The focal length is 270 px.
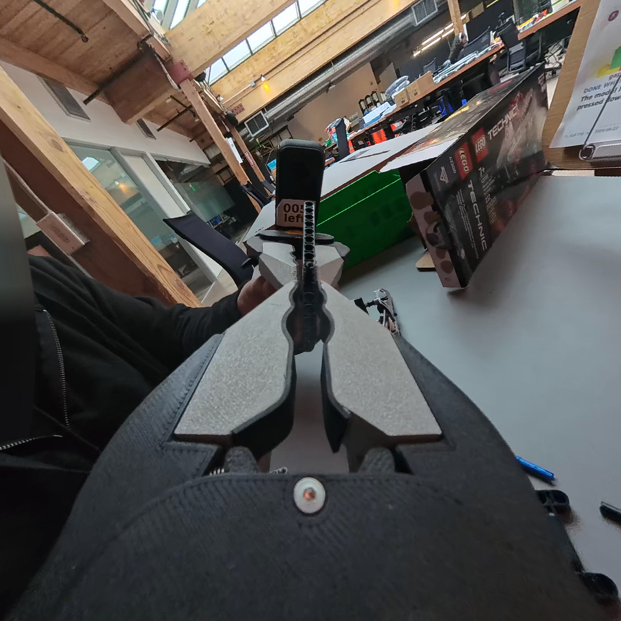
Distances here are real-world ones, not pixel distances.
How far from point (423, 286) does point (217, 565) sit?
1.179 feet

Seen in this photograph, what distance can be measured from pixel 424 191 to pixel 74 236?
1028 mm

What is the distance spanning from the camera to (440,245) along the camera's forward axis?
0.967ft

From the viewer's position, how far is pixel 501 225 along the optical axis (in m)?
0.358

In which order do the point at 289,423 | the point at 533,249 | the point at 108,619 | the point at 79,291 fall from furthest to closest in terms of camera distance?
the point at 79,291 → the point at 533,249 → the point at 289,423 → the point at 108,619

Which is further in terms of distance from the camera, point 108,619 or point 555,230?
point 555,230

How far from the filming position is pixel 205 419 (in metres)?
0.067

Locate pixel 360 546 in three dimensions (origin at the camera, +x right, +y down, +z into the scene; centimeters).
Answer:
(0.8, 3.8, 4.4)

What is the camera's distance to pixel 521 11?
4.295m

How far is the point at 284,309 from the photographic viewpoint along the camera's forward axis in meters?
0.110

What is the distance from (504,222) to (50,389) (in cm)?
58.3

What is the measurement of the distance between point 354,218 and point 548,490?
408 mm

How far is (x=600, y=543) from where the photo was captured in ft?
0.417

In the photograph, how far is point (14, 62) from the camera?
279.3 centimetres

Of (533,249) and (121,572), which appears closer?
(121,572)

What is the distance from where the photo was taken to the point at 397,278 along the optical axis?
0.402 meters

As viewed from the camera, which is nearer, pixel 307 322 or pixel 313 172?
pixel 307 322

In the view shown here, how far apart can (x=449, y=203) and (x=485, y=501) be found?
293mm

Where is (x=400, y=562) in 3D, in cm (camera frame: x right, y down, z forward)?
(1.4, 3.9, 4.2)

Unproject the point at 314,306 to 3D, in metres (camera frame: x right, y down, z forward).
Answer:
(0.002, -0.002, 0.137)

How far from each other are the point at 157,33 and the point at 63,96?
5.078ft

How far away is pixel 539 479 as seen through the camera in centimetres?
15.5

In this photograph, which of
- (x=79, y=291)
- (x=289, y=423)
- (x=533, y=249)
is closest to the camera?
(x=289, y=423)
